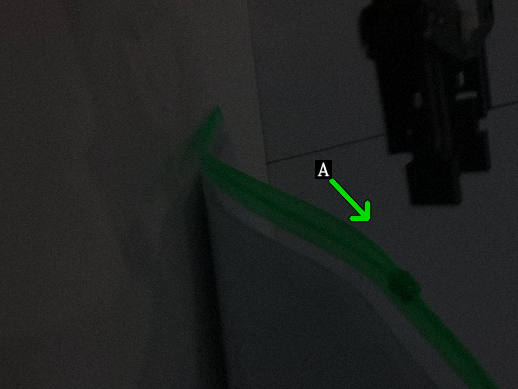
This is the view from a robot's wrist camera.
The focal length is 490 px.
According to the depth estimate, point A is 52.3 cm from the camera.
